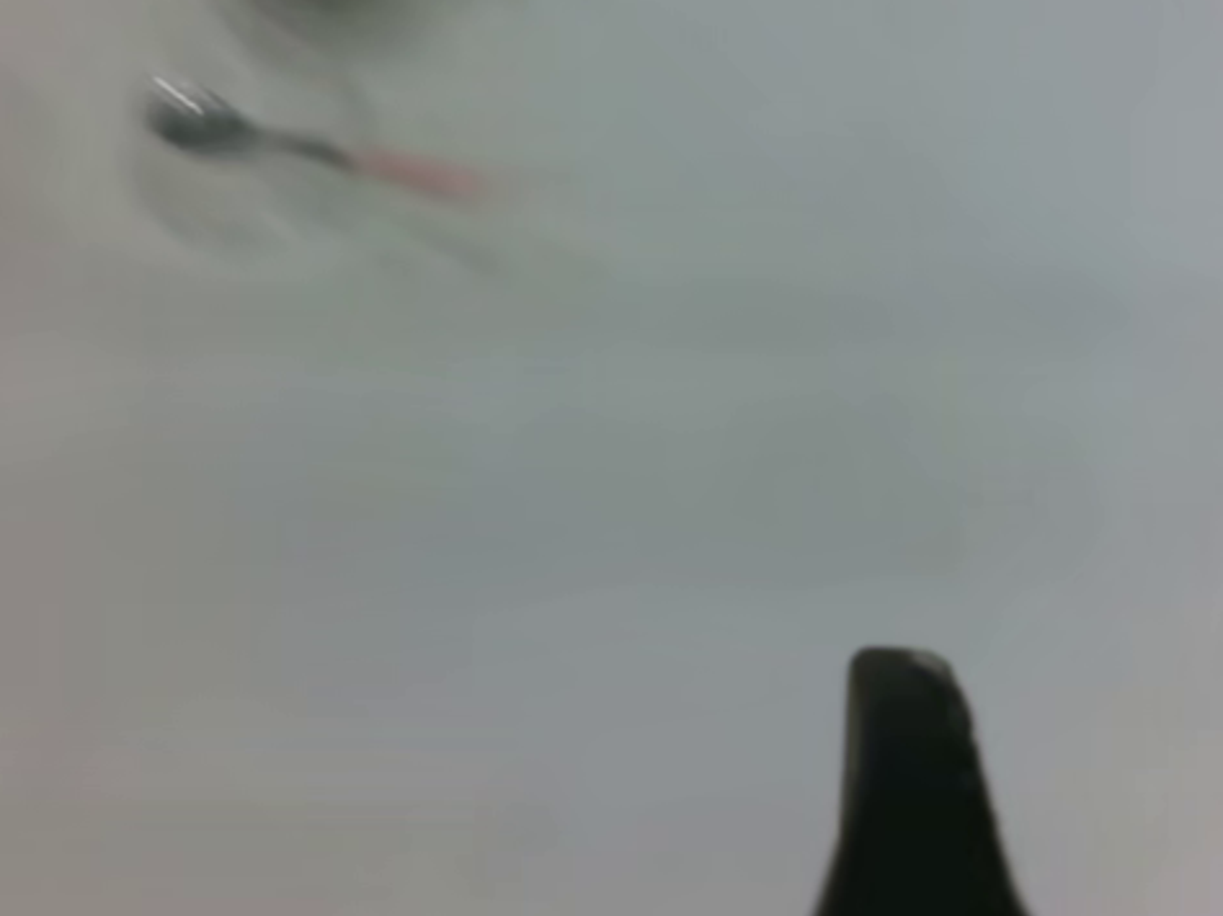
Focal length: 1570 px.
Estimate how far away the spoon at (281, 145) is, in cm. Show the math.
Real size ≈ 12.2 cm
Edges: (146, 104), (457, 200)
Size in pixels = sqrt((457 - 146)^2 + (200 - 104)^2) = 325 px
Distance from the camera = focal length * real size / size in pixels = 1570 * 12.2 / 325 = 58.9 cm
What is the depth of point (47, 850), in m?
0.455
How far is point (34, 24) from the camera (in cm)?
59.8
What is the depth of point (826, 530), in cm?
50.0
